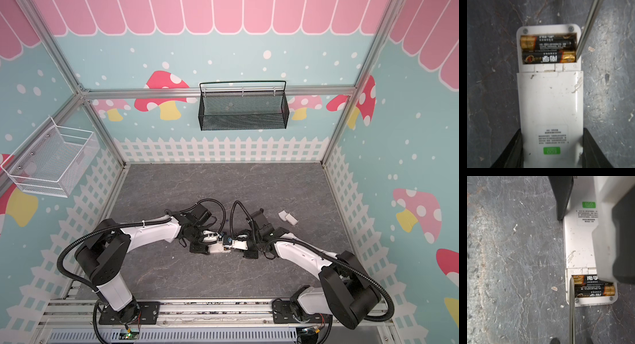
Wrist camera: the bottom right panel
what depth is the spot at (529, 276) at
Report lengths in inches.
around 6.2 in
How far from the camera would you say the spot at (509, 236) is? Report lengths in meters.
around 0.165 m
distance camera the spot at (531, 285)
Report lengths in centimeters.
around 15.5 cm
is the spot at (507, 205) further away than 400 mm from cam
no
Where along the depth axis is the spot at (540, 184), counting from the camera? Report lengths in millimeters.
around 180 mm
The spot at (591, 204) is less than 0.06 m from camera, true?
no
